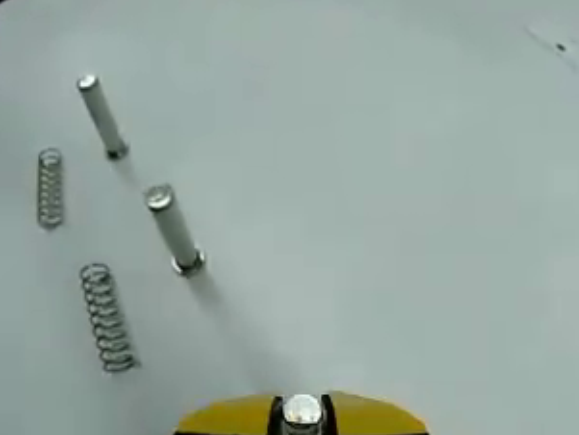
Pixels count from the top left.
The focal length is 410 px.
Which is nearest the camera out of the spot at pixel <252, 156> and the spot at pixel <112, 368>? the spot at pixel <112, 368>
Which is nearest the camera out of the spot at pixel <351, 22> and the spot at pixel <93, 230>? the spot at pixel <93, 230>
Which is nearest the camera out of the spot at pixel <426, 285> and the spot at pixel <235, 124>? the spot at pixel <426, 285>
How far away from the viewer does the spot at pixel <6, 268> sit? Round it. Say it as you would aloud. nineteen centimetres
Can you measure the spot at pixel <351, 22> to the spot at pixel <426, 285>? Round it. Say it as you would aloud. twenty-four centimetres
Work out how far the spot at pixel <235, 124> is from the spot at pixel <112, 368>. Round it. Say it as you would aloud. sixteen centimetres
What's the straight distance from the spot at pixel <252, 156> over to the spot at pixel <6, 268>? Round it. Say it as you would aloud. sixteen centimetres
